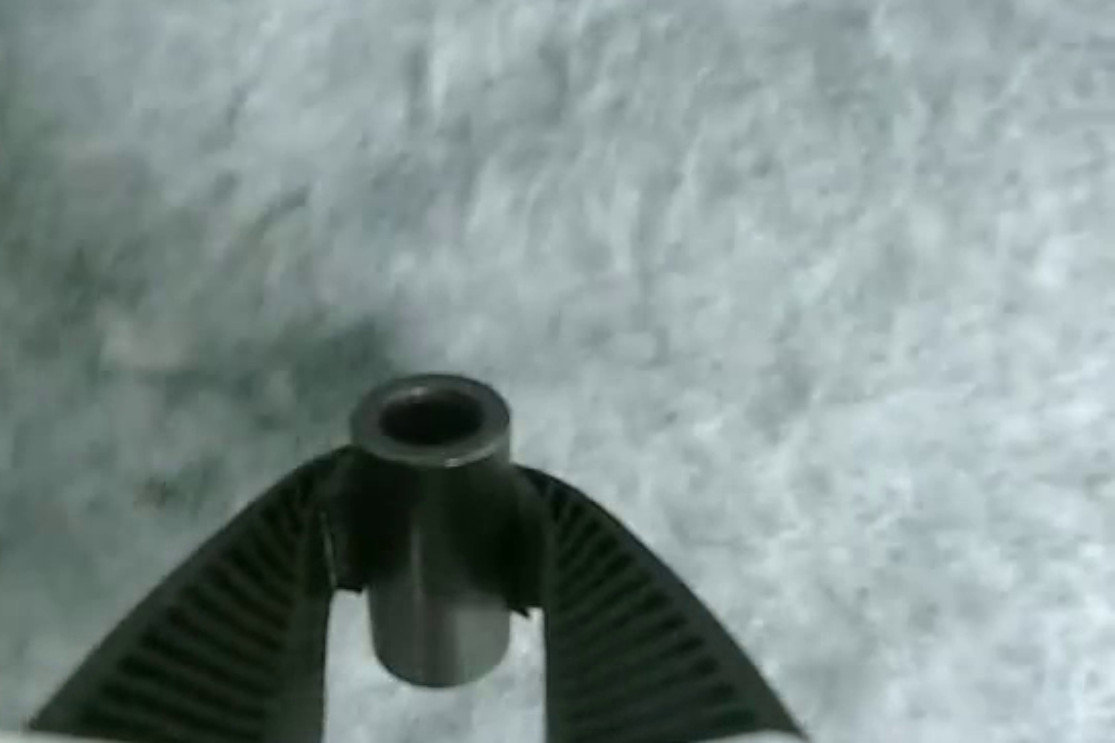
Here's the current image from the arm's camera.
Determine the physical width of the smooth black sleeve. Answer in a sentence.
A grasp on the smooth black sleeve requires a jaw opening of about 0.9 inches.
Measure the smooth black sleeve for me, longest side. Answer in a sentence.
Lengthwise, the smooth black sleeve comes in at around 1.6 inches.
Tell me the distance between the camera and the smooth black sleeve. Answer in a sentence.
From the viewpoint of this photo, the smooth black sleeve is 4.3 inches away.
